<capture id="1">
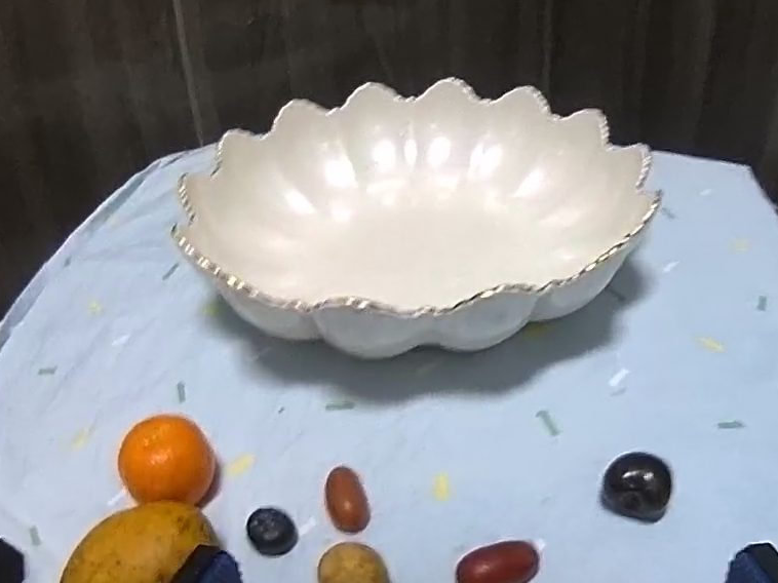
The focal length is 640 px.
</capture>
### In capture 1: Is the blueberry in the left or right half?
Right.

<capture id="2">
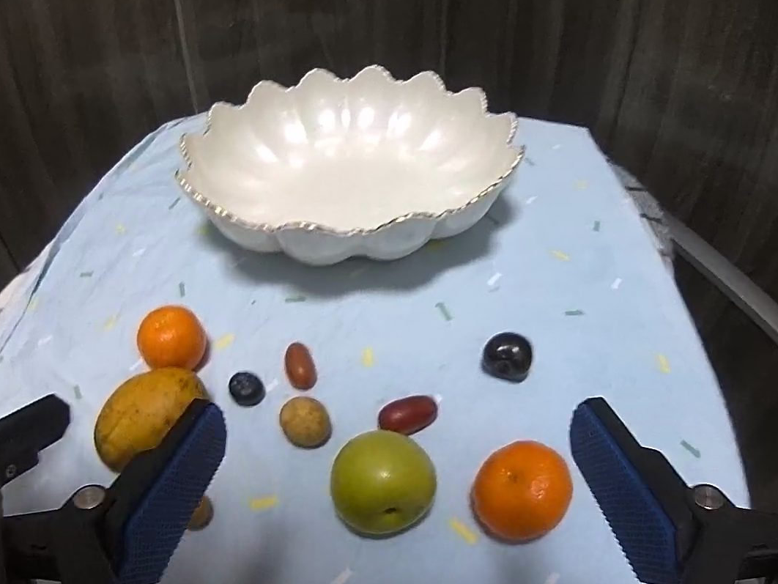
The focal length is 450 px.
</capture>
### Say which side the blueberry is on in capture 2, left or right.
Right.

